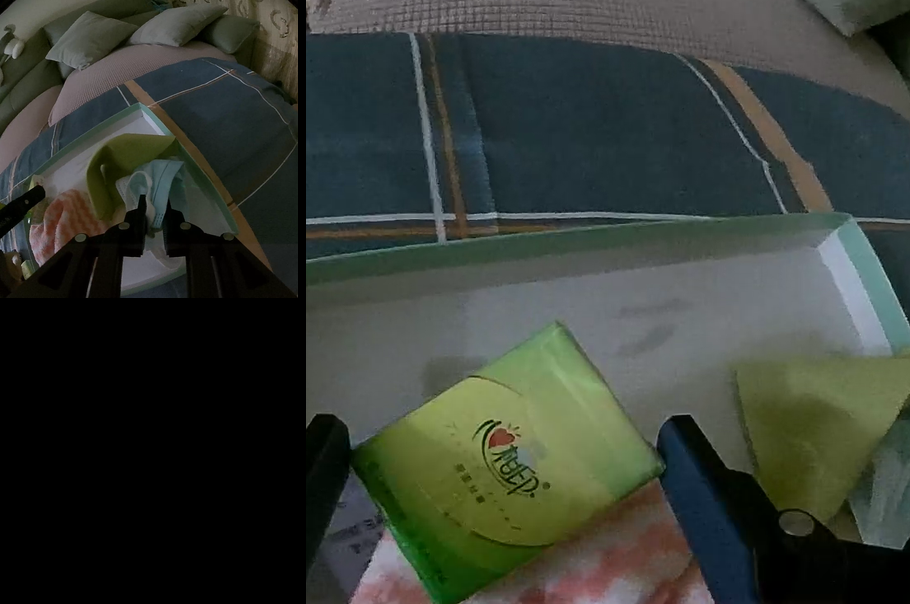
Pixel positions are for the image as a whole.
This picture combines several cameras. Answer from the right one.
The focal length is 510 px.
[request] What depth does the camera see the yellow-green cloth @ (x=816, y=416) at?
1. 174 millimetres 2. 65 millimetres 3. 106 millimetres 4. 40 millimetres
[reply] 1. 174 millimetres
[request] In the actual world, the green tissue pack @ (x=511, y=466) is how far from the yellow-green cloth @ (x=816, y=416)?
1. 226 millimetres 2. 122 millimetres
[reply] 2. 122 millimetres
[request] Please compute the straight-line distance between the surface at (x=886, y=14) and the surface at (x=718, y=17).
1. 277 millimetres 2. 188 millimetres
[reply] 1. 277 millimetres
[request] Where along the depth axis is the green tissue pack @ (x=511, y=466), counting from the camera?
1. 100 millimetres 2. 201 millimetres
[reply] 1. 100 millimetres
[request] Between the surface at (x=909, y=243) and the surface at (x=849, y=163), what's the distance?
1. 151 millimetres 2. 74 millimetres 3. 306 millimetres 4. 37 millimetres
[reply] 2. 74 millimetres
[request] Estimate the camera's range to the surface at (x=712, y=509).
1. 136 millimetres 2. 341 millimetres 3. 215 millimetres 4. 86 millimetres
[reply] 4. 86 millimetres
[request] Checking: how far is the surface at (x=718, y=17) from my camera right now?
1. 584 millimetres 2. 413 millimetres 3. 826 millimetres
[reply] 2. 413 millimetres
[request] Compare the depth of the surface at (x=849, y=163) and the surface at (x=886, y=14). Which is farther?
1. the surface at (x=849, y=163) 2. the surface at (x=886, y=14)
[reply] 2. the surface at (x=886, y=14)
